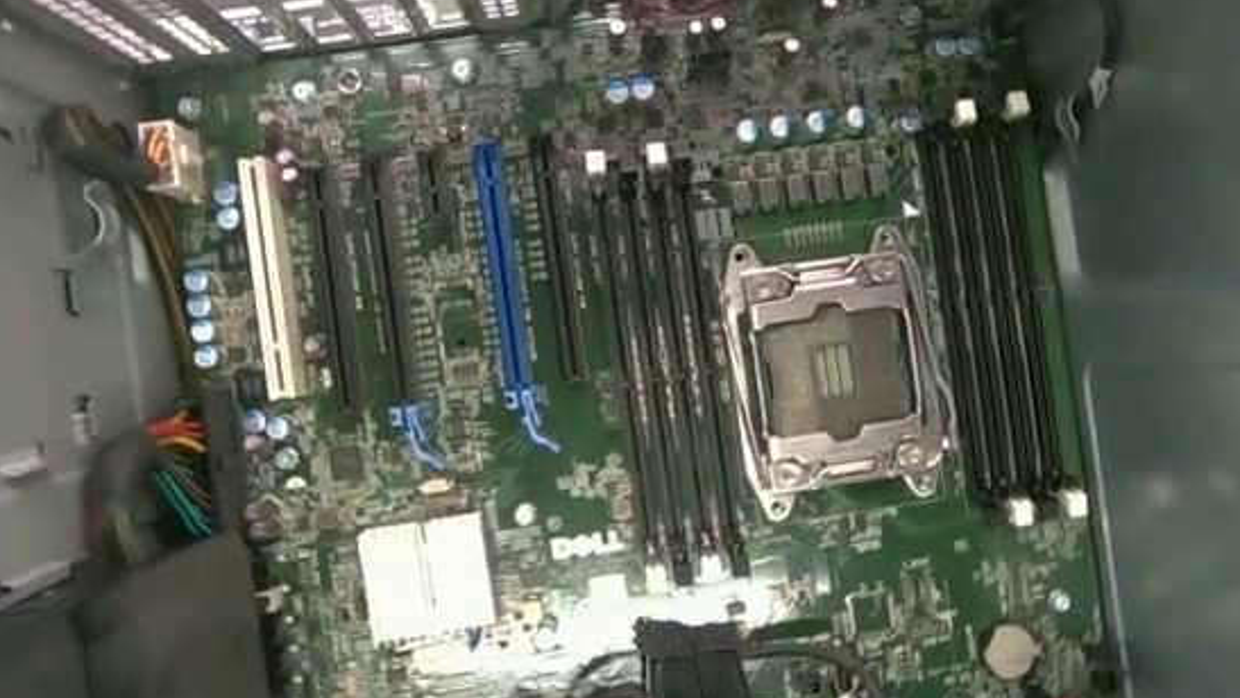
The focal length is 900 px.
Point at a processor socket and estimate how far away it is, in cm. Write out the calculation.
Location: (839, 386)
Opposite edges: (820, 262), (855, 482)
Size in the image = sqrt((855 - 820)^2 + (482 - 262)^2) = 223 px
True size ≈ 8.2 cm
Distance from the camera = focal length * true size / size in the image = 900 * 8.2 / 223 = 33.1 cm
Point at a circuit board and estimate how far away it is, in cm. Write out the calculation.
Location: (506, 223)
Opposite edges: (245, 446), (1056, 307)
Size in the image = sqrt((1056 - 245)^2 + (446 - 307)^2) = 823 px
True size ≈ 30.3 cm
Distance from the camera = focal length * true size / size in the image = 900 * 30.3 / 823 = 33.1 cm
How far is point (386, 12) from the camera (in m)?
0.30
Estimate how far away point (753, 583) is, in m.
0.33
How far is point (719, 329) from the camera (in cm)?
33.1
